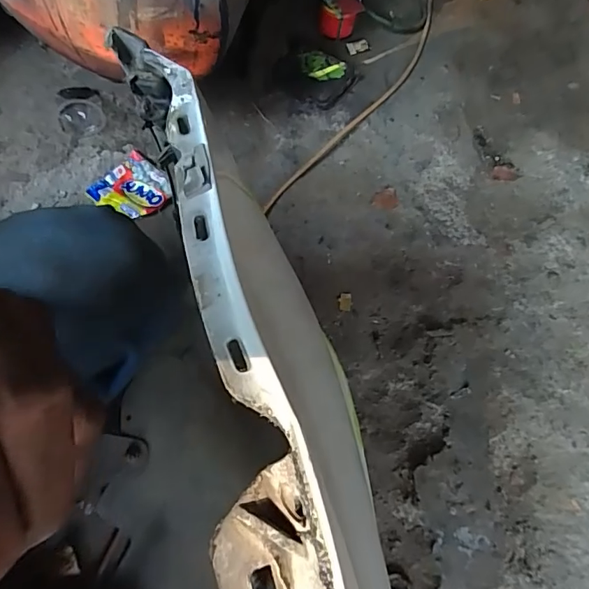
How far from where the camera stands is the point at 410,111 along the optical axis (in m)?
0.788

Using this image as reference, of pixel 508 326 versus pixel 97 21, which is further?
pixel 508 326

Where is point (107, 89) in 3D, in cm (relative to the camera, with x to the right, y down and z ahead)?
(-31.5, -34.6, 74.7)

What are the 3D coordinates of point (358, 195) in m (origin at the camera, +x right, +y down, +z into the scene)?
(0.107, -0.167, 0.761)

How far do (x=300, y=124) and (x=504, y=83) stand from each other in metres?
0.401

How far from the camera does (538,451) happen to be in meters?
0.647

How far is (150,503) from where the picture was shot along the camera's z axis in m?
0.594

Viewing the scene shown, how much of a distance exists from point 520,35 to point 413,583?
938 millimetres

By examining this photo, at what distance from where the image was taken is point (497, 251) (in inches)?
28.79

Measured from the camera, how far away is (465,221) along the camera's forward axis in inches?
29.29

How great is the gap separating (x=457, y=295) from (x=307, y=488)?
60.1 centimetres

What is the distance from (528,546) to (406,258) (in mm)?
390

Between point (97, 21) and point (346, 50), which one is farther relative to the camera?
point (346, 50)

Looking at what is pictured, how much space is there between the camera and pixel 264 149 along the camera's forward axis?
78.8 cm

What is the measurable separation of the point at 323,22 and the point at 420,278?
50.1cm

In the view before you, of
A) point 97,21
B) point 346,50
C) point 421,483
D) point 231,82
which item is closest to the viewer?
point 97,21

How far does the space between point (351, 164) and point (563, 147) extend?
381mm

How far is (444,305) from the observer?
2.278ft

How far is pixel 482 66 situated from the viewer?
0.841m

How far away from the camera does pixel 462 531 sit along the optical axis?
23.52 inches

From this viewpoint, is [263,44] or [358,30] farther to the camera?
[358,30]

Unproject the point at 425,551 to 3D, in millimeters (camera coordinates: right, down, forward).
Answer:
(155, 298, 599)

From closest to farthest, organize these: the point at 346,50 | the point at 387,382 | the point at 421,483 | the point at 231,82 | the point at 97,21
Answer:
1. the point at 97,21
2. the point at 421,483
3. the point at 387,382
4. the point at 231,82
5. the point at 346,50
